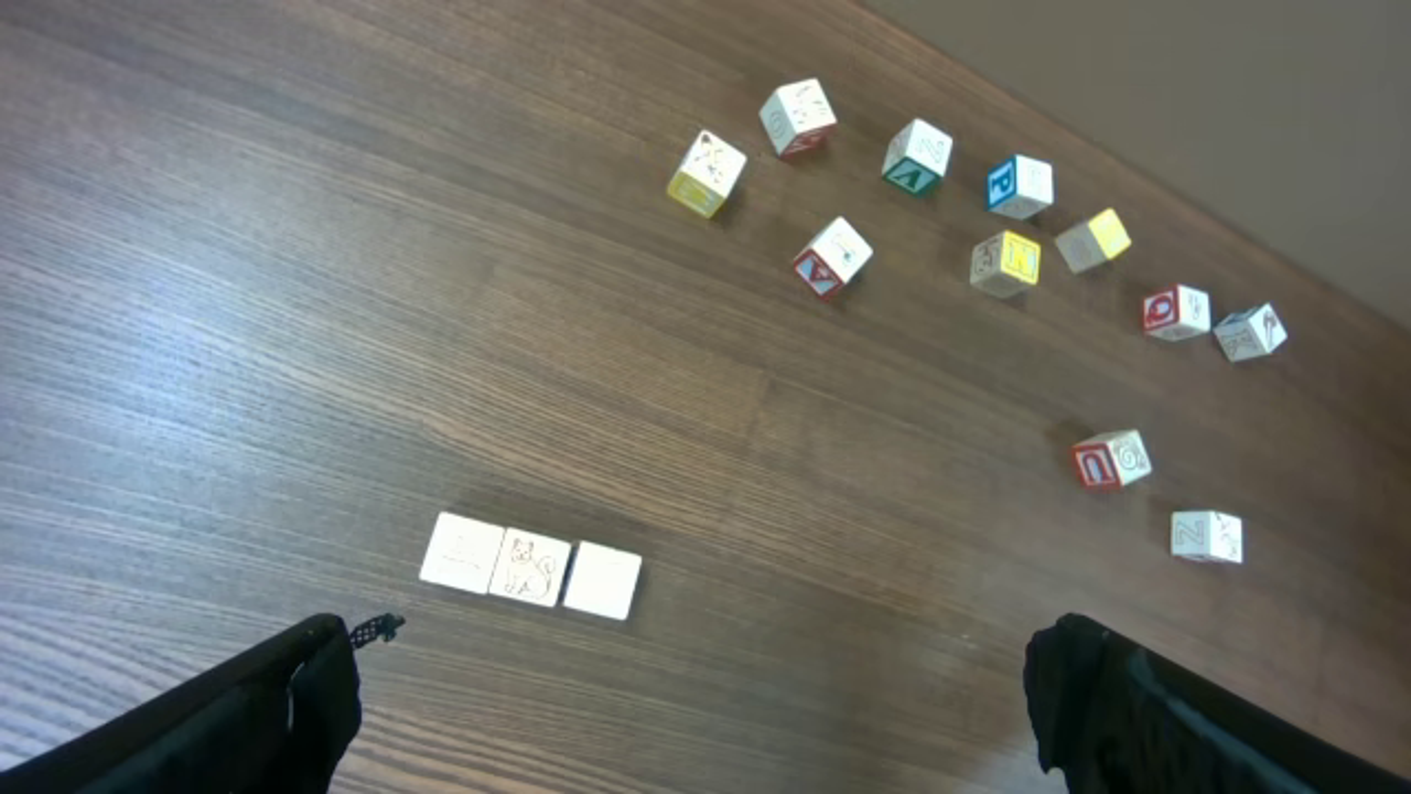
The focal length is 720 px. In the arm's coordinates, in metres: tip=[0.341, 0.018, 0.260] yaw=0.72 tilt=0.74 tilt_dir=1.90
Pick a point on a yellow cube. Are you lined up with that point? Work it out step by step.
Yellow cube: pixel (1006, 254)
Spot straight below the gripper: (528, 583)
Offset right in the picture ≈ 0.284 m
Offset up in the picture ≈ 0.201 m
Picture right, in the arm's axes = (cos(yaw), sin(yaw)) = (cos(0.72), sin(0.72)) = (0.752, 0.659)
Picture up, in the arm's axes = (-sin(yaw), cos(yaw)) = (-0.659, 0.752)
Move = offset right × picture right + offset up × picture up = 0.284 × (0.752, 0.659) + 0.201 × (-0.659, 0.752) = (0.081, 0.338) m
Target = tip + move = (0.341, 0.018) + (0.081, 0.338) = (0.422, 0.356) m
Length of the move = √(0.081² + 0.338²) = 0.348 m
Lined up (within 0.02 m)? 0.348 ≥ 0.02, so no
